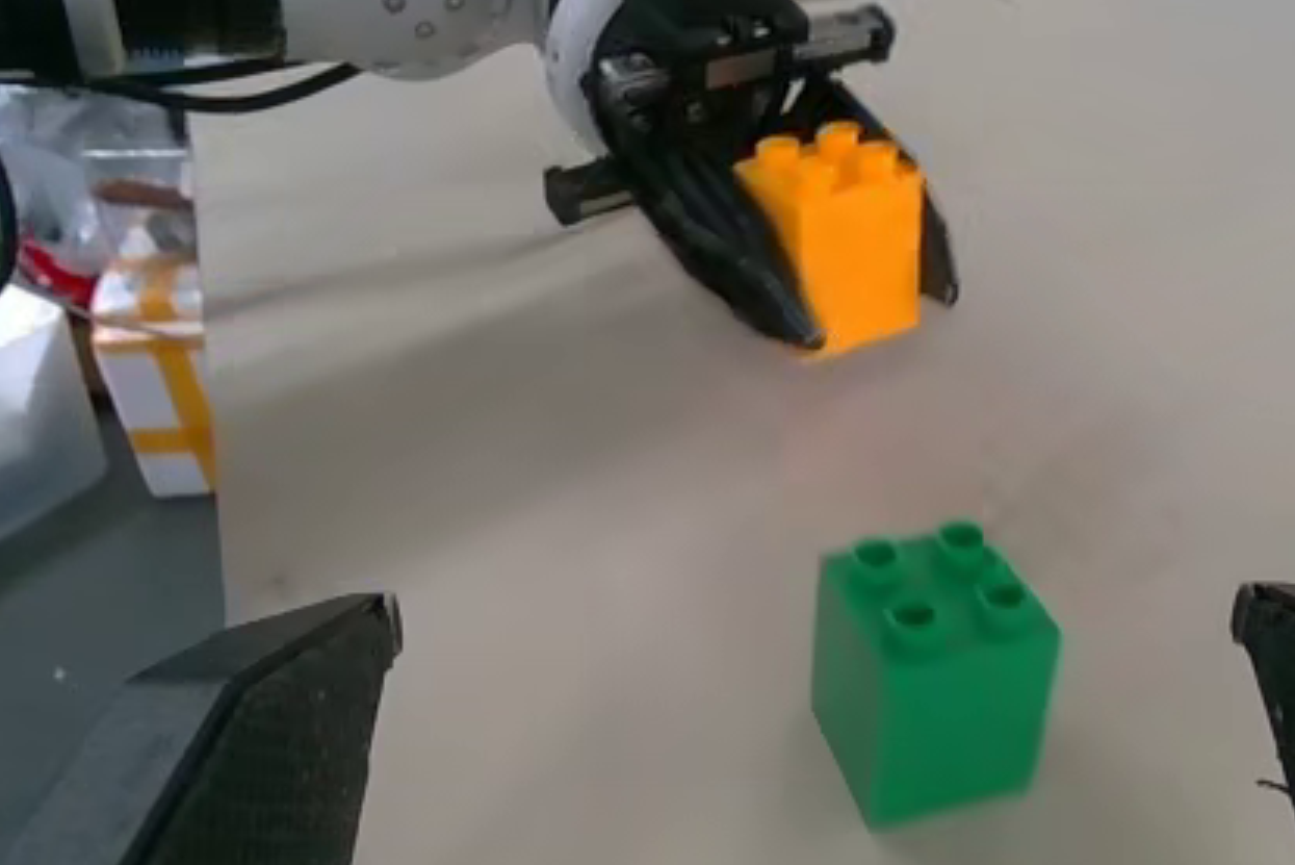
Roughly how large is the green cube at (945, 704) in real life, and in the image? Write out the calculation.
Physical size ≈ 4.7 cm
Endpoints: (901, 539), (972, 805)
Size in the image = √((972 - 901)² + (805 - 539)²) = 275 px
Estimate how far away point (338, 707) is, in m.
0.089
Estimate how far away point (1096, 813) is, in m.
0.211
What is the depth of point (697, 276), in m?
0.324
